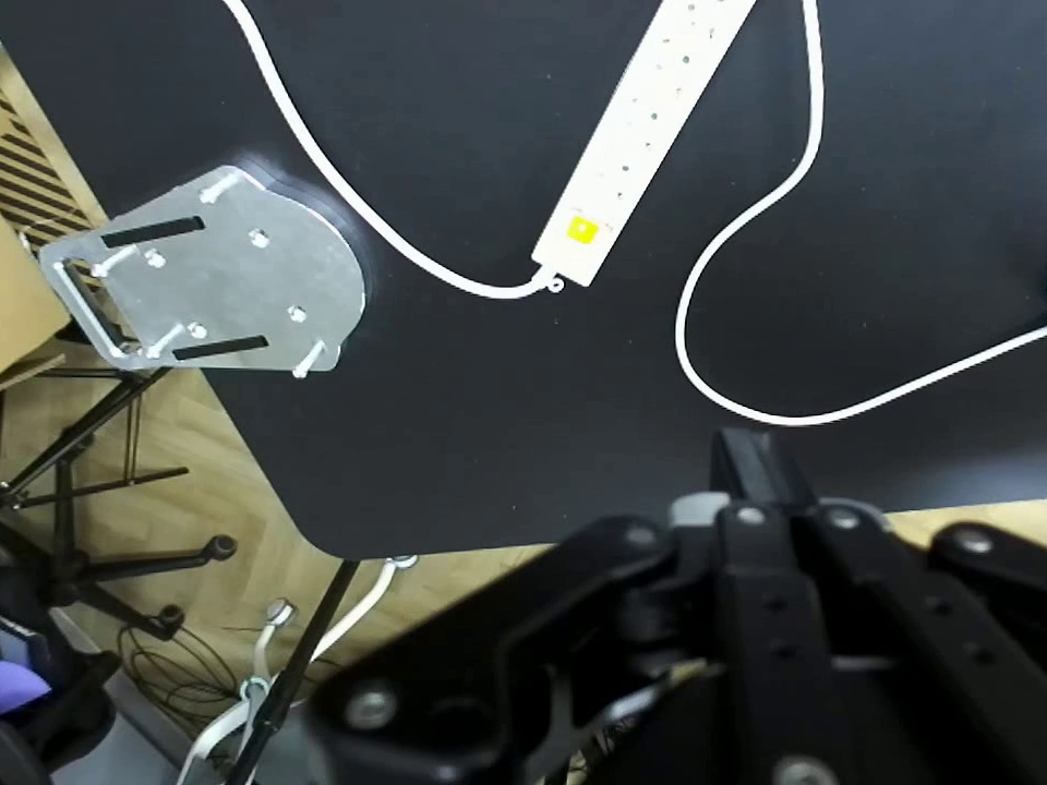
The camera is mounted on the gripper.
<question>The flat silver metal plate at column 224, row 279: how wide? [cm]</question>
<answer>16.7 cm</answer>
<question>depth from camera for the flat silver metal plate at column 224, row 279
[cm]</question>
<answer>68.8 cm</answer>
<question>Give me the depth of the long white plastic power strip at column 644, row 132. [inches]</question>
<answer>22.1 in</answer>
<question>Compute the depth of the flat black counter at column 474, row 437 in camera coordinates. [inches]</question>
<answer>30.5 in</answer>
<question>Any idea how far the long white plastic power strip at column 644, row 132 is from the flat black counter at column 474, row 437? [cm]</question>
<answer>34.7 cm</answer>
